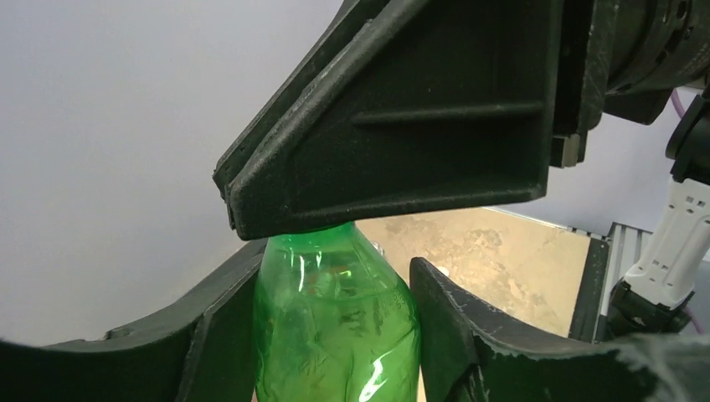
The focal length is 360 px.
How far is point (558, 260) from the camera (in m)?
0.75
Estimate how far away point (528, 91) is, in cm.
9.3
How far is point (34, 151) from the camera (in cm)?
50.5
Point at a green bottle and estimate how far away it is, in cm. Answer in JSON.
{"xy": [336, 317], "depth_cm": 10.3}
